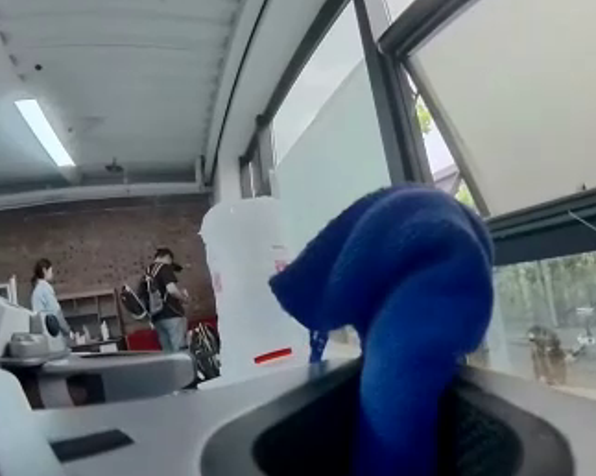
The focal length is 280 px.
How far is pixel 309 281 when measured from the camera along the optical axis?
9.6 centimetres

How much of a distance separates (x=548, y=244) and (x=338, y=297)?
66.4cm

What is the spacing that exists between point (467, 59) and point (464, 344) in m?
0.971

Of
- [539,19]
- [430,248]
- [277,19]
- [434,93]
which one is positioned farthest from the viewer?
[277,19]

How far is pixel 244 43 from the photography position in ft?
5.891

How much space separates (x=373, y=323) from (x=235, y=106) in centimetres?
268.8

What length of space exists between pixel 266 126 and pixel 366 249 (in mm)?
2708

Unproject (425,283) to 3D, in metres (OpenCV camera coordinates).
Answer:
(0.035, 0.013, 0.072)

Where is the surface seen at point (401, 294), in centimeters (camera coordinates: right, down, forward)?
(2.9, 1.7, 7.5)

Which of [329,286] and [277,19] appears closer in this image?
[329,286]

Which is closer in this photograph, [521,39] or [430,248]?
[430,248]

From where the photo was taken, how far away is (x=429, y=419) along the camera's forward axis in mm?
69

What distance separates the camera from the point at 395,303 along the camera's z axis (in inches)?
2.99

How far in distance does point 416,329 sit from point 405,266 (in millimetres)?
18

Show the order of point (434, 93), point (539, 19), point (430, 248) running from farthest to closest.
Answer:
point (434, 93), point (539, 19), point (430, 248)

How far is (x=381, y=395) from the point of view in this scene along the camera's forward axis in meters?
0.072

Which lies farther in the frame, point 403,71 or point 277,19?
point 277,19

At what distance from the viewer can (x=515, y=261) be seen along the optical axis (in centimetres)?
55.1

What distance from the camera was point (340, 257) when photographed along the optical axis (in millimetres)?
87

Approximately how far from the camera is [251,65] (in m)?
1.936

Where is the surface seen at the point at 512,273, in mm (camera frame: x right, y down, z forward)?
(666, 128, 706)

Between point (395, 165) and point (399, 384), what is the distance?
920mm

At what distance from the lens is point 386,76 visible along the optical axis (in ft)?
2.955
